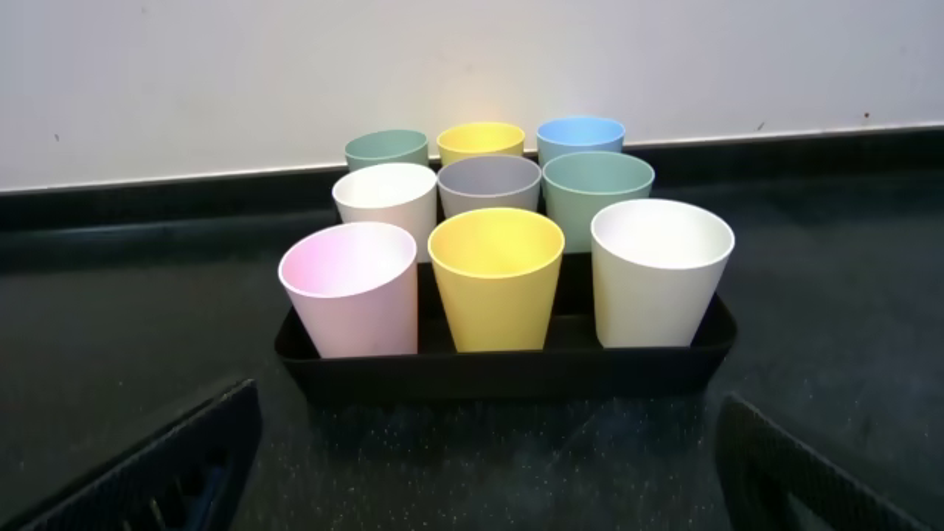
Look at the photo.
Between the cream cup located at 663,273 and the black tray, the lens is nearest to the cream cup.
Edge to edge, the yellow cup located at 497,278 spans 6.4 centimetres.
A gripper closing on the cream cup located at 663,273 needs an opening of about 6.3 centimetres.
